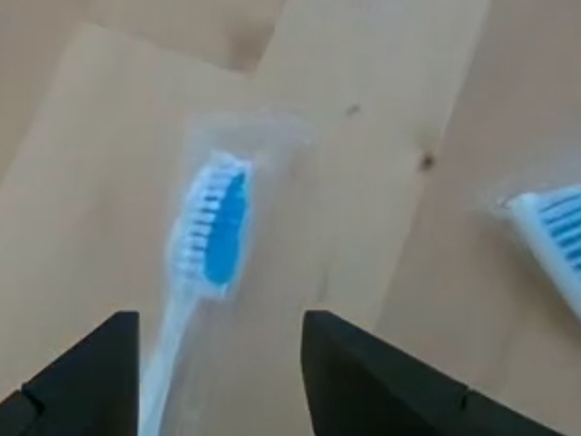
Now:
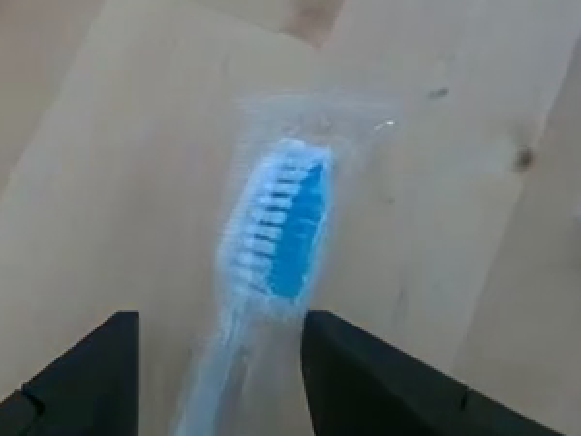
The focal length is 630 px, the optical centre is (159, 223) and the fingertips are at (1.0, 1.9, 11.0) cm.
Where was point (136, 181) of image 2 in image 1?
[98, 194]
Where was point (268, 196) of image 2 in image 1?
[202, 201]
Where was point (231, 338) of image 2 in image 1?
[177, 318]
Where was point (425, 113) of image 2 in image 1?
[342, 127]
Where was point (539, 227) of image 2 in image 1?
[439, 218]
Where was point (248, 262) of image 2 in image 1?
[188, 256]
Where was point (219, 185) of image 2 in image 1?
[168, 194]
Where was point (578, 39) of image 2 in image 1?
[469, 61]
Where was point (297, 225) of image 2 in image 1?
[224, 223]
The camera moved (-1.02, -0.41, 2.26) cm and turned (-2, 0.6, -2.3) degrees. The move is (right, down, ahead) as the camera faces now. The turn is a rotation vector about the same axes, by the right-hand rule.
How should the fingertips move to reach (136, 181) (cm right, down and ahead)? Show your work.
Match in image 1: (98, 194)
Lens distortion: small
Without the rotation = (98, 194) rotated by (2, -0.6, 2.3) degrees = (93, 169)
Disparity in x = 93 - 136 = -43 px
Pixels from centre = 93 - 159 = -66 px
Depth = (focal length * move right - pixels from centre * move ahead) / disparity = (630 * (-1.02) - (-66) * 2.26) / (-43) = (-642.6 - (-149.16)) / (-43) = -493.44 / (-43) = 11.5 cm
Right of the camera = (x - centre x) * depth / focal length = (136 - 159) * 11.5 / 630 = -0.4 cm
Down from the camera = (y - centre y) * depth / focal length = (181 - 223) * 11.5 / 630 = -0.8 cm
Offset = (right, down, depth) - fingertips = (-0.4, -0.8, 11.5) - (1.0, 1.9, 11.0) = (-1.4, -2.7, 0.5) cm
If I closed now, would that point be between the fingertips? no
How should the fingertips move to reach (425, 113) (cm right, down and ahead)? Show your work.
Match in image 1: (342, 127)
Lens distortion: small
Without the rotation = (342, 127) rotated by (2, -0.6, 2.3) degrees = (340, 112)
Disparity in x = 340 - 425 = -85 px
Pixels from centre = 340 - 159 = 181 px
Depth = (focal length * move right - pixels from centre * move ahead) / disparity = (630 * (-1.02) - 181 * 2.26) / (-85) = (-642.6 - 409.06) / (-85) = -1051.66 / (-85) = 12.4 cm
Right of the camera = (x - centre x) * depth / focal length = (425 - 159) * 12.4 / 630 = 5.2 cm
Down from the camera = (y - centre y) * depth / focal length = (113 - 223) * 12.4 / 630 = -2.2 cm
Offset = (right, down, depth) - fingertips = (5.2, -2.2, 12.4) - (1.0, 1.9, 11.0) = (4.2, -4.1, 1.4) cm
If I closed now, would that point be between the fingertips? no
